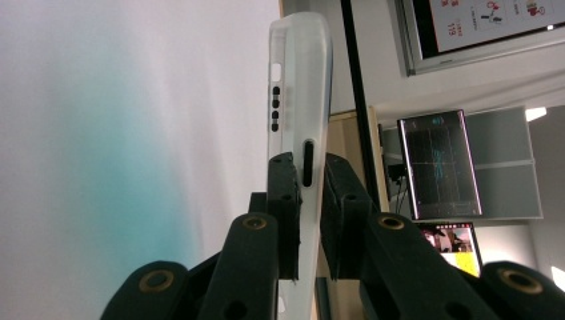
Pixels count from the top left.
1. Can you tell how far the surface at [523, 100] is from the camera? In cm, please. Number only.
166.2
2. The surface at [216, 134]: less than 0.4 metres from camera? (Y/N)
Y.
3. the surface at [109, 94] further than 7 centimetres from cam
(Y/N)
Y.
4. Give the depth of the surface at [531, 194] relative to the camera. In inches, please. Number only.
69.5
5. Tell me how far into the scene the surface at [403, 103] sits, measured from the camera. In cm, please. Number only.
143.1
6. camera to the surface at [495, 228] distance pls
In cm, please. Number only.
343.9
